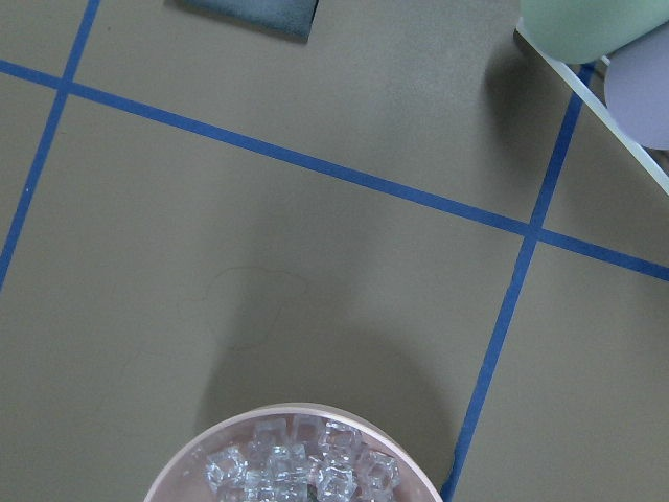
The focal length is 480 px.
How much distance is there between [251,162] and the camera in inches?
15.40

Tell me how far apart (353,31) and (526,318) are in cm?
26.4

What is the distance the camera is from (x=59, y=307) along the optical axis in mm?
400

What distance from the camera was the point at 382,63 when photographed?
0.385m

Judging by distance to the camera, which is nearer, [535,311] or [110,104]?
[535,311]

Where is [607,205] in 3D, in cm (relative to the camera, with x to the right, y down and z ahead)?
(20.8, -3.4, 37.0)

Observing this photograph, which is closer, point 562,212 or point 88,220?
point 562,212

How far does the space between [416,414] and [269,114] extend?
0.265 meters

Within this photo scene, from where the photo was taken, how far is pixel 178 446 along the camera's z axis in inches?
15.35

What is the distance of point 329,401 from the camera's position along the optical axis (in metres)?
0.382

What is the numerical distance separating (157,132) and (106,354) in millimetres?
187

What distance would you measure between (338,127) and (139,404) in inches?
10.87

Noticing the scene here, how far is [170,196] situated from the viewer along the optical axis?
1.297ft

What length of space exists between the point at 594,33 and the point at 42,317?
0.452 meters

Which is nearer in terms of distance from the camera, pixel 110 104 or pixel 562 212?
pixel 562 212

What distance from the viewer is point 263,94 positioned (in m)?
0.392

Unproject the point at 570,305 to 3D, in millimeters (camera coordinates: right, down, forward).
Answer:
(179, 43, 370)

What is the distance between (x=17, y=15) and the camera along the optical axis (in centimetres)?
40.9

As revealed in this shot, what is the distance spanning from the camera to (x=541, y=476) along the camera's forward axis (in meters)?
0.368

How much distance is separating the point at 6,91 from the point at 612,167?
0.497 meters

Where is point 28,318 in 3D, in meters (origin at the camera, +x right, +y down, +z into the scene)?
(-0.256, 0.057, 0.402)
